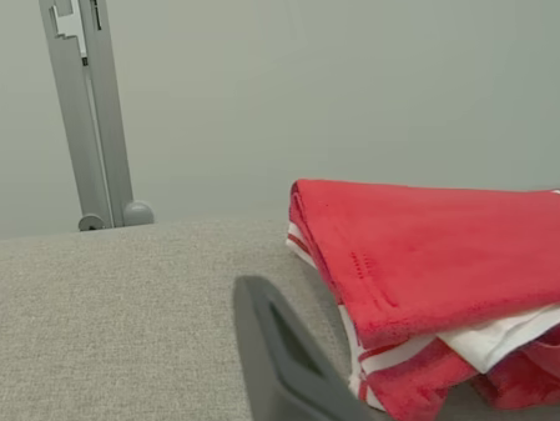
<question>how far apart pixel (x=465, y=74) and pixel (x=157, y=54)
I need it in inches. A rough figure will do. Number only.</question>
<answer>14</answer>
<question>In three-dimensional space, how far apart are pixel (x=202, y=314) and pixel (x=503, y=316) in inches? A rough figure will do. Number only.</question>
<answer>6</answer>
<question>Verify: pixel (x=202, y=314) has smaller depth from the camera than pixel (x=503, y=316). Reply YES or NO.</question>
<answer>NO</answer>
<question>Judging from the image, how far is pixel (x=318, y=414) from pixel (x=185, y=305) in inches? A rough figure will do. Number only.</question>
<answer>11</answer>
<question>Need to know the nearer one: pixel (x=465, y=74) or pixel (x=529, y=322).</question>
<answer>pixel (x=529, y=322)</answer>
